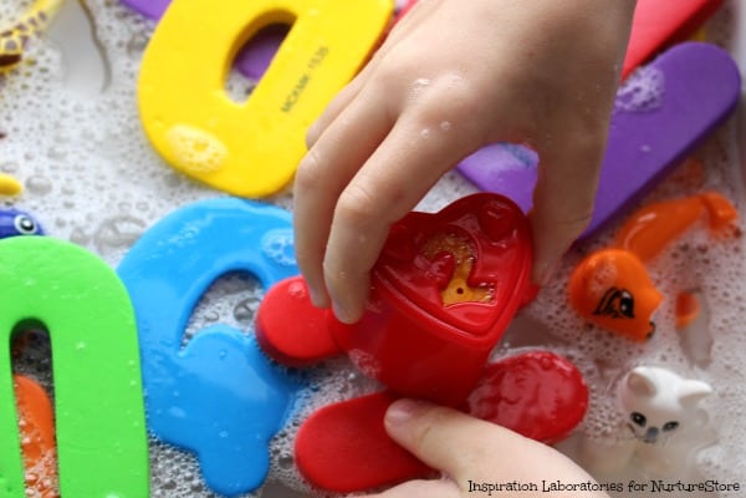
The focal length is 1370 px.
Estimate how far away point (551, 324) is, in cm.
44.1
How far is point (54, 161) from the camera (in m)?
0.455
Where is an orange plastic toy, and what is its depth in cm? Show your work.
Location: (627, 272)
Edge pixels: (589, 320), (713, 192)
Span in the image = √((713 − 589)² + (320 − 192)²) = 178 px
True span ≈ 5.6 cm
Depth = focal length × true span ÷ span in the image = 1370 × 5.6 ÷ 178 = 43.1 cm
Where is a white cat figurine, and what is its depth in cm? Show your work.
Location: (652, 423)
Edge pixels: (602, 474), (691, 380)
Span in the image = √((691 − 602)² + (474 − 380)²) = 129 px
True span ≈ 4.0 cm
Depth = focal length × true span ÷ span in the image = 1370 × 4.0 ÷ 129 = 42.5 cm
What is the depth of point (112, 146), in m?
0.460
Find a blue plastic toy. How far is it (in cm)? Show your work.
Location: (218, 357)
Edge pixels: (200, 203), (223, 492)
Span in the image = √((223 − 200)² + (492 − 203)²) = 290 px
True span ≈ 8.9 cm
Depth = focal length × true span ÷ span in the image = 1370 × 8.9 ÷ 290 = 42.0 cm
